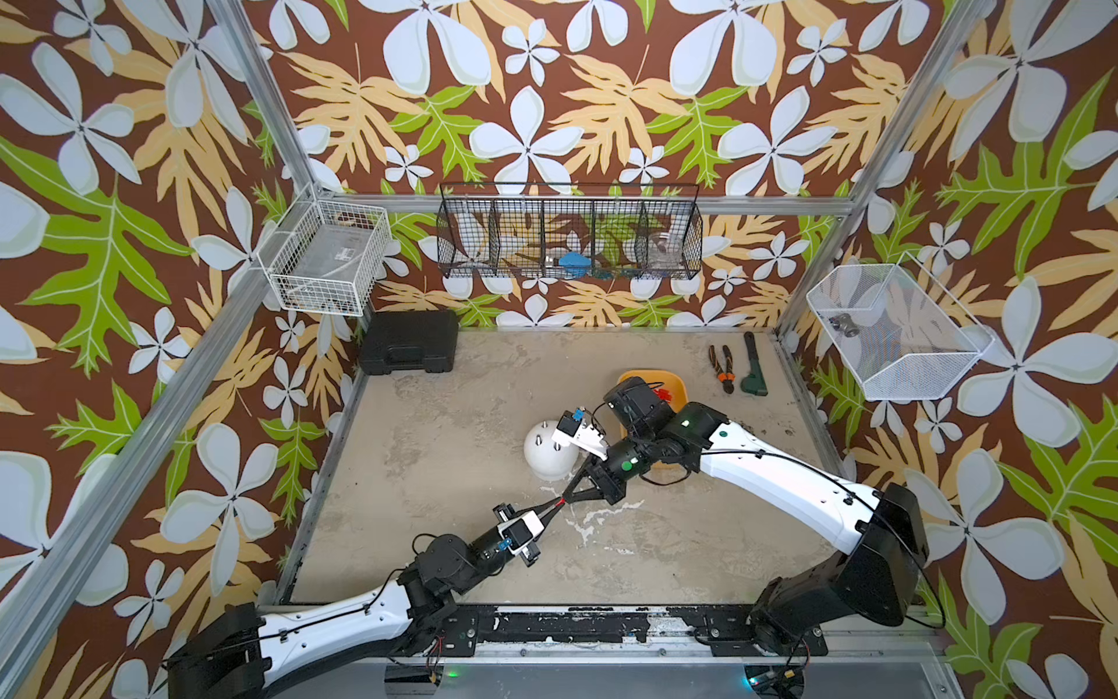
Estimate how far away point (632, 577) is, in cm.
82.0
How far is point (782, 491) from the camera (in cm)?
47.8
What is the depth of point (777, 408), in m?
1.070
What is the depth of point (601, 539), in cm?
86.4
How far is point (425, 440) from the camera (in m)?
1.007
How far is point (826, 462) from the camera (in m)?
0.992
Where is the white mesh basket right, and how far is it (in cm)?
(865, 309), 91.6 cm
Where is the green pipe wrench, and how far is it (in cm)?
(754, 382), 110.2 cm
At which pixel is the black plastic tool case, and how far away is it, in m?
(414, 341), 1.206 m
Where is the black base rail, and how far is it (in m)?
(724, 631), 0.740 m
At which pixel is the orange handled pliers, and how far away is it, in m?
(727, 378), 1.110 m
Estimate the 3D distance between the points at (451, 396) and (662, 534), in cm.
59.7
